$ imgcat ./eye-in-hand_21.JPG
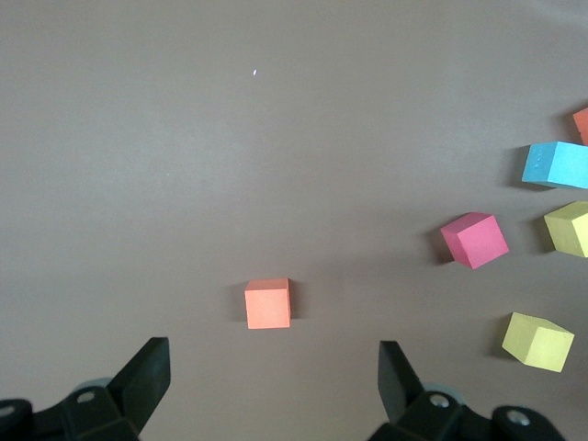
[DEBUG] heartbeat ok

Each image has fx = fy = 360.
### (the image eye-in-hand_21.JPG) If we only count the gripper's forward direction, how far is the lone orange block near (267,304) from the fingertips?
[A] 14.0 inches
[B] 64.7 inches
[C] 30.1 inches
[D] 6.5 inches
[A] 14.0 inches

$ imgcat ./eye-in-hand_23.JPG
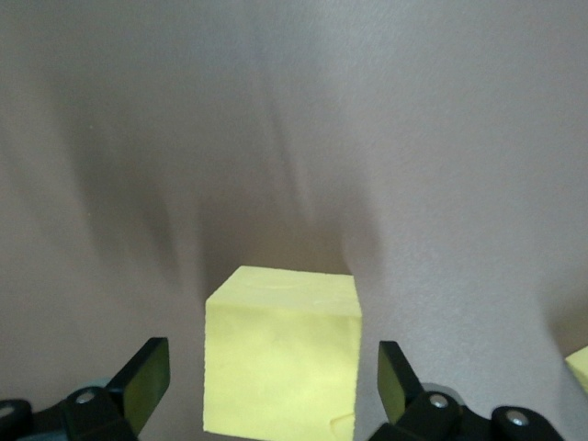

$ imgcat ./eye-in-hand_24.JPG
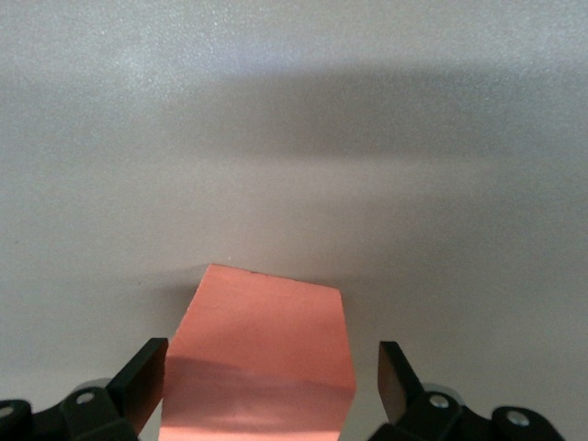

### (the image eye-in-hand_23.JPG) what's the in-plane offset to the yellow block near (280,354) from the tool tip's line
0.1 inches to the right, then 0.5 inches up

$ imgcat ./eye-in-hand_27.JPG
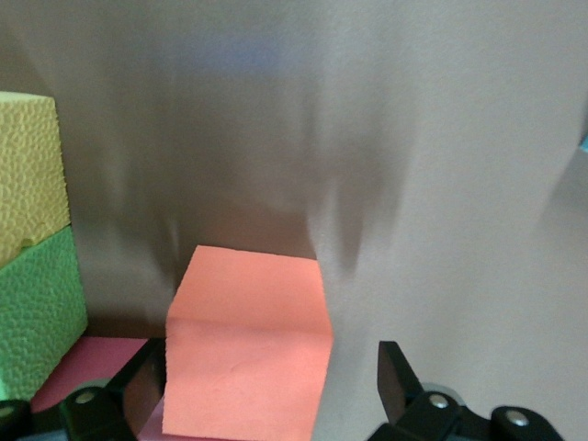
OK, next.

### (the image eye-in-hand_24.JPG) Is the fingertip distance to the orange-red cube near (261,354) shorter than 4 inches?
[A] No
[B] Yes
[B] Yes

